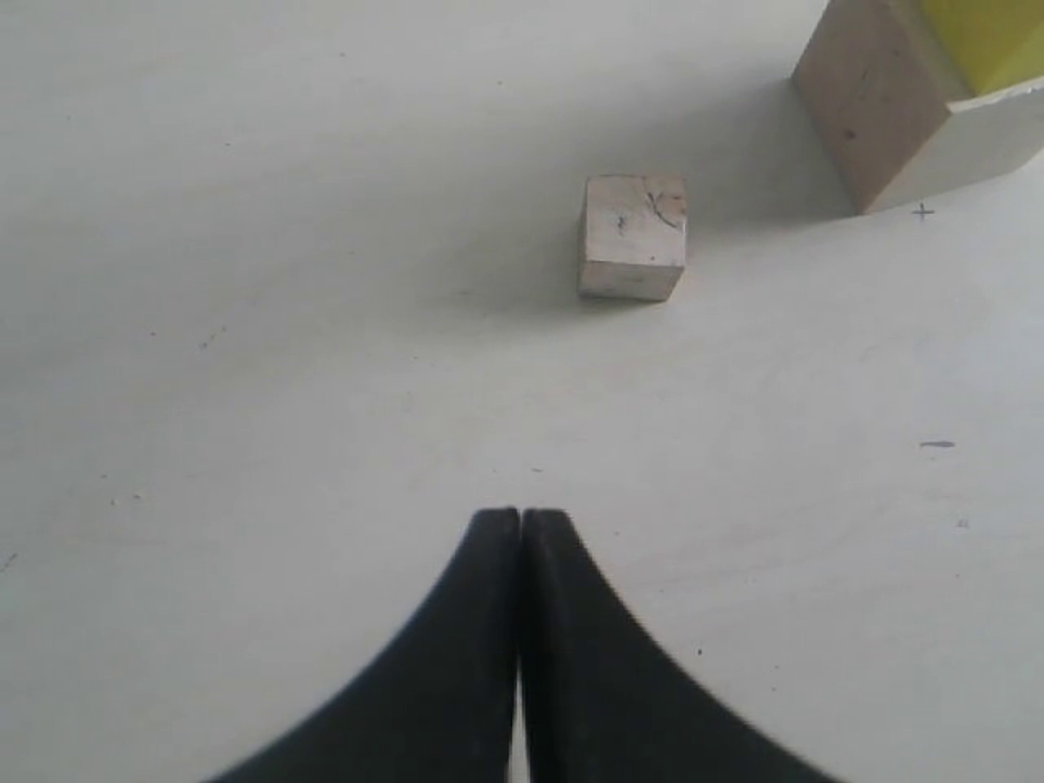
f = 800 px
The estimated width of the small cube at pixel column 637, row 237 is 4.1 centimeters.
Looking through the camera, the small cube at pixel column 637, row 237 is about 31.8 centimeters away.
